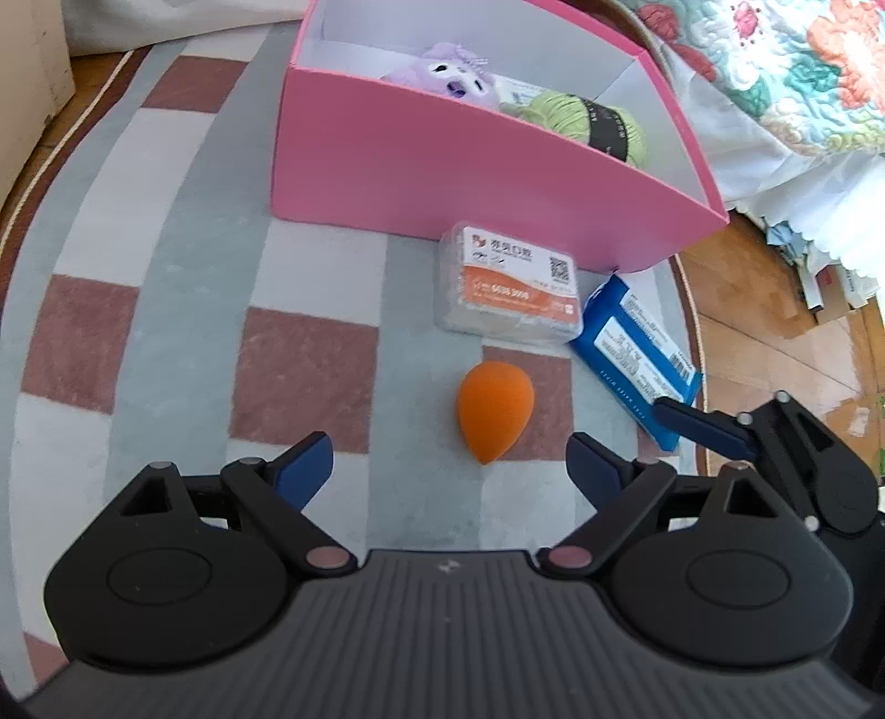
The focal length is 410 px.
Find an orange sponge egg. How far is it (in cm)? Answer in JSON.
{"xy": [496, 395], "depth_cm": 20.3}
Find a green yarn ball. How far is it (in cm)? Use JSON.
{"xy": [554, 110], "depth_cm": 25.7}
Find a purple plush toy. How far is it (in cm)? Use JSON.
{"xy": [449, 71], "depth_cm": 26.1}
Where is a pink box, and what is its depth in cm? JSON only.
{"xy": [370, 153], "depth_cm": 17.4}
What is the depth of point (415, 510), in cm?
20.0
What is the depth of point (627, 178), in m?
0.194
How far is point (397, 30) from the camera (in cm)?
27.8
